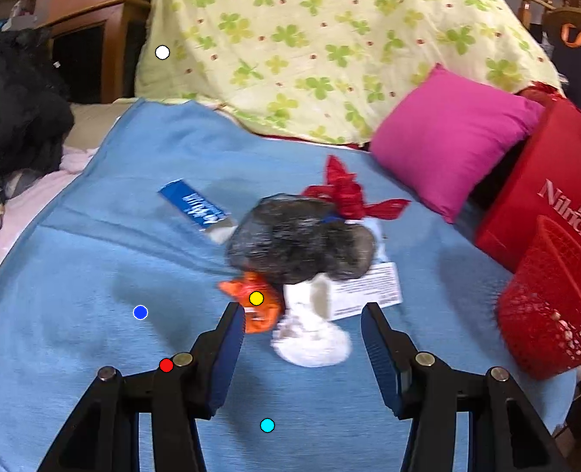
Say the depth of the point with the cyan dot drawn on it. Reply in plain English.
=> 0.160 meters, roughly.
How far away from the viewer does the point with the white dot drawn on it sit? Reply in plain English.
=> Close to 0.726 meters.
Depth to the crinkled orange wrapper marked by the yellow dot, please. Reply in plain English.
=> 0.229 meters.
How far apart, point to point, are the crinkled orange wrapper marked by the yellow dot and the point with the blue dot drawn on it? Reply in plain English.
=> It comes to 0.115 meters.
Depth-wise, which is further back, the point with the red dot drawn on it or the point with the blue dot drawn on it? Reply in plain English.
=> The point with the blue dot drawn on it is the farther one.
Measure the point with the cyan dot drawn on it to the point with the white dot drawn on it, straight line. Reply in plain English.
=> Estimated: 1.097 meters.
